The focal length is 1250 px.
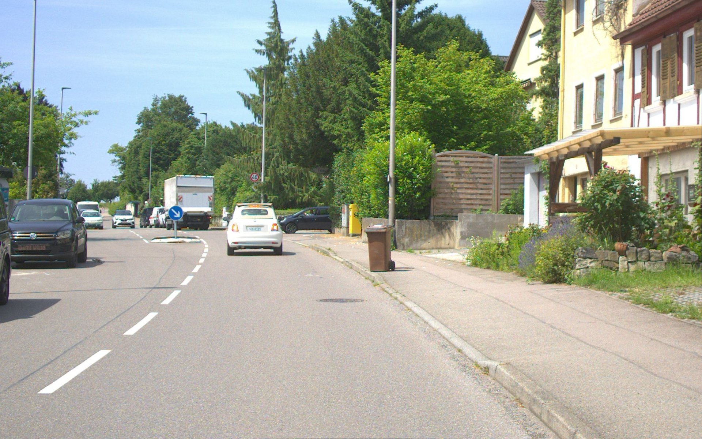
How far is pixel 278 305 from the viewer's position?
18.6 meters

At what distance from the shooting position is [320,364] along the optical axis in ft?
38.7

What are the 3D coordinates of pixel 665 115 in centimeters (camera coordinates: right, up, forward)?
(639, 201, 2529)

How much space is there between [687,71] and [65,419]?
17564 millimetres

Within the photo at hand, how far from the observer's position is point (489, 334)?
13890 millimetres

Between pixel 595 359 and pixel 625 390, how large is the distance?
183 centimetres

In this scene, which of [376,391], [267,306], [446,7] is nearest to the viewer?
[376,391]

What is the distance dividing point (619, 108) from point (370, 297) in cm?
1078

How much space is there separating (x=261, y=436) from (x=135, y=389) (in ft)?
7.15

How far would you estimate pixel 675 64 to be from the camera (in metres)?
24.5

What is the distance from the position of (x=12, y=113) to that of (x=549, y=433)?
162 feet

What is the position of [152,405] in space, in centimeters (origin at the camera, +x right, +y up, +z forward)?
(-148, -143, 945)

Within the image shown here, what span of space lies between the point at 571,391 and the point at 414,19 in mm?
42934

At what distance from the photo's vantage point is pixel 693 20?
924 inches

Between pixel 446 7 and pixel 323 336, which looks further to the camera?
pixel 446 7

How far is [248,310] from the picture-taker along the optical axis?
17.8 meters

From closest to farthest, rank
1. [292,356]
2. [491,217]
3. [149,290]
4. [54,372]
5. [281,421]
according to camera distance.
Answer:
[281,421] → [54,372] → [292,356] → [149,290] → [491,217]

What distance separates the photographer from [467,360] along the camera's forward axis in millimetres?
12151

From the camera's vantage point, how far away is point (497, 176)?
121 feet

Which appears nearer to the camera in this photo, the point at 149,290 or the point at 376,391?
the point at 376,391

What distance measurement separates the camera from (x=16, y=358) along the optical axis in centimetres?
1225

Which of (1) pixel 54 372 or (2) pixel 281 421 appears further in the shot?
(1) pixel 54 372

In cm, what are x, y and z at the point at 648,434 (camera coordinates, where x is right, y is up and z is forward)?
(181, -131, 756)
